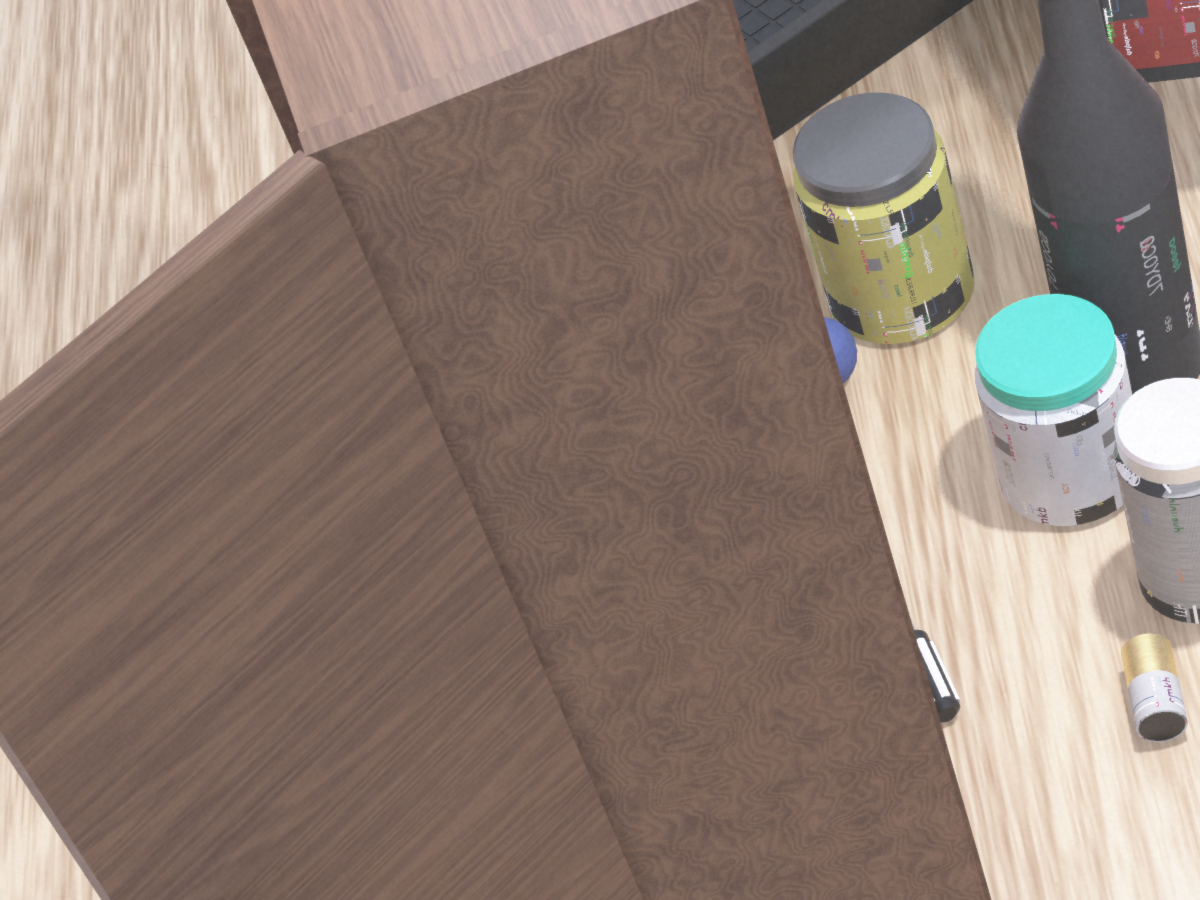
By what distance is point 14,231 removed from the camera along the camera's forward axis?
6.828 ft

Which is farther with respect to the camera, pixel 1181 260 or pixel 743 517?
pixel 1181 260

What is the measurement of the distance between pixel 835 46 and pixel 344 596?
2.453 ft

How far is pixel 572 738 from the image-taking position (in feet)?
4.38

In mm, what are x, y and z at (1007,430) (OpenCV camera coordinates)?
(213, -10, 1644)

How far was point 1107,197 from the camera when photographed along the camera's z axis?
1613 millimetres

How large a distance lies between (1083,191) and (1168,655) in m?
0.24

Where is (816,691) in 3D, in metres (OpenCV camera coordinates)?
(0.094, 0.105, 1.370)

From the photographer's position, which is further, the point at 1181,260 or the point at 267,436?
the point at 1181,260

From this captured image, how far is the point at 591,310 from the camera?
46.51 inches

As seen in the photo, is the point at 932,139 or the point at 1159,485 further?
the point at 932,139

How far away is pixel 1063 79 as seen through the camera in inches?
62.31

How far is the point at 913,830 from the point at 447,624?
0.32 meters

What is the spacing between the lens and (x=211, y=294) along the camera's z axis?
1.08 m

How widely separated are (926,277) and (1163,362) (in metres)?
0.15

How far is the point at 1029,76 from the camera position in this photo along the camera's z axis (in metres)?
1.93

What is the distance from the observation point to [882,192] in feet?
5.65
